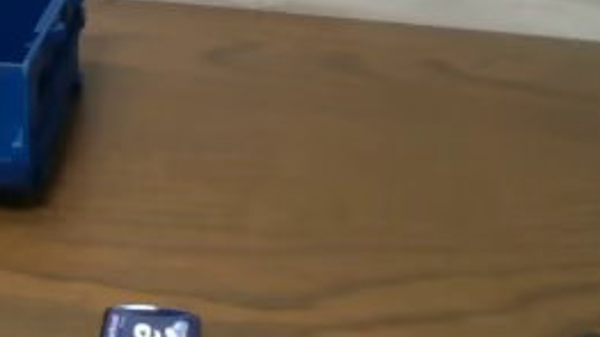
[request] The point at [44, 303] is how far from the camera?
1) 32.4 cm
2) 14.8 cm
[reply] 1)
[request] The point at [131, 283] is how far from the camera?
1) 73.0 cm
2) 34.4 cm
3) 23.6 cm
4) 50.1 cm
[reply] 2)
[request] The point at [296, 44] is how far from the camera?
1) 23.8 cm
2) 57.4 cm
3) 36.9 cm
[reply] 2)
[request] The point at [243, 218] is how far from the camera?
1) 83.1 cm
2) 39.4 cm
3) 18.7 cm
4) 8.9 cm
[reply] 2)
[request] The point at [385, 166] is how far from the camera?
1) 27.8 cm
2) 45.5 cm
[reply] 2)
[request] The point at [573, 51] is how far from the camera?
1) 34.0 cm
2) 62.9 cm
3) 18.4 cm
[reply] 2)
